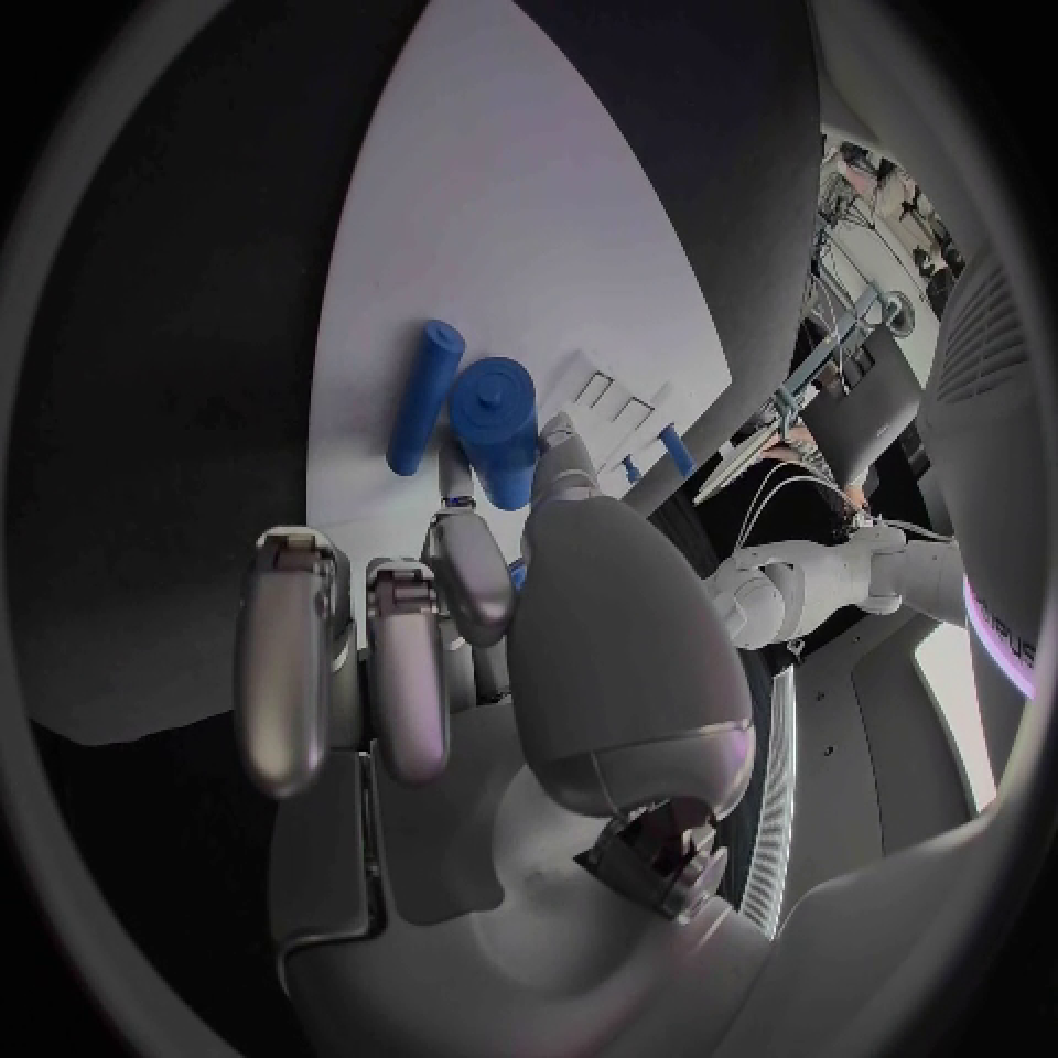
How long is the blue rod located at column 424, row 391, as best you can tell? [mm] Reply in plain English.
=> Measured along its longest side, the blue rod located at column 424, row 391 is about 47 mm.
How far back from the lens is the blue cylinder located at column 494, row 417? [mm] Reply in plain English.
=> In camera coordinates, the blue cylinder located at column 494, row 417 has a depth of 102 mm.
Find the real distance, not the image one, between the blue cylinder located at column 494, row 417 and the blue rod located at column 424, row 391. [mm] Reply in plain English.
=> The blue cylinder located at column 494, row 417 and the blue rod located at column 424, row 391 are 26 mm apart.
